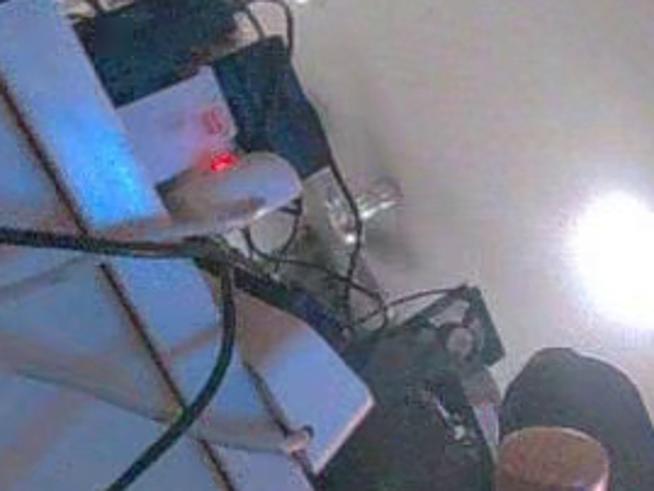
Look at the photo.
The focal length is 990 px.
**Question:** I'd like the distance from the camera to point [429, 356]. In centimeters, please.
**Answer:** 72.9 centimeters.

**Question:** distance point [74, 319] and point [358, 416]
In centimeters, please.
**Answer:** 14.4 centimeters.

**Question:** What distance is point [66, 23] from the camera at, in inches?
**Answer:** 16.6 inches.

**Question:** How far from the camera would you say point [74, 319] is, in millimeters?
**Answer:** 449 millimeters.

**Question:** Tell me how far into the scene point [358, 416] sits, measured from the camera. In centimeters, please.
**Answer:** 48.7 centimeters.

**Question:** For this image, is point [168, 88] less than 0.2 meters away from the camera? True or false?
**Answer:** False.

